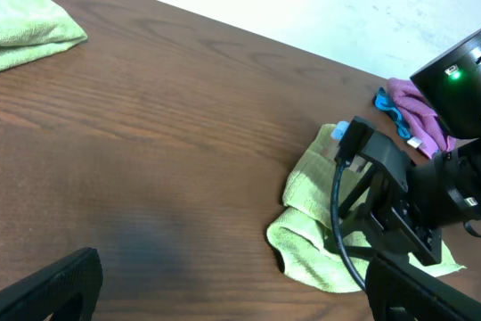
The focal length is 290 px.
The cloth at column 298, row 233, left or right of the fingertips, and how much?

right: 73 mm

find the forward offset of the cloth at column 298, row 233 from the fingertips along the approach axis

174 mm

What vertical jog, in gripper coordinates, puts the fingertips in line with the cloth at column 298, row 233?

down: 134 mm

